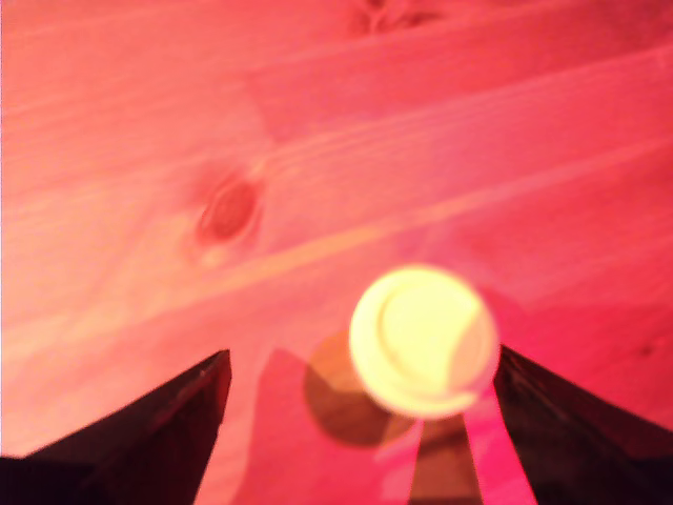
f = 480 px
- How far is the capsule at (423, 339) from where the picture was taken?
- The capsule at (423, 339) lies at roughly 11.3 centimetres from the camera.
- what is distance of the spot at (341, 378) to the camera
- Measured from the camera, the spot at (341, 378) is 14.8 centimetres away.
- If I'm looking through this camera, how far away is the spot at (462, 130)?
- The depth of the spot at (462, 130) is 19.7 centimetres.
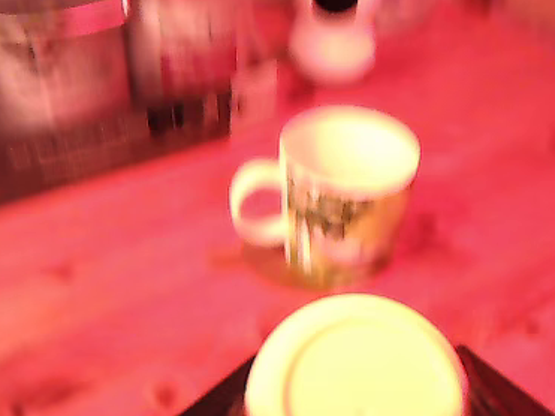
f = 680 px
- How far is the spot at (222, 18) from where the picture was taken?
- The spot at (222, 18) lies at roughly 43.4 centimetres from the camera.
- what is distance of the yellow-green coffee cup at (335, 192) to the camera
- Measured from the camera, the yellow-green coffee cup at (335, 192) is 33.0 centimetres away.
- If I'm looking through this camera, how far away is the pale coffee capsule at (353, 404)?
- The depth of the pale coffee capsule at (353, 404) is 10.5 centimetres.
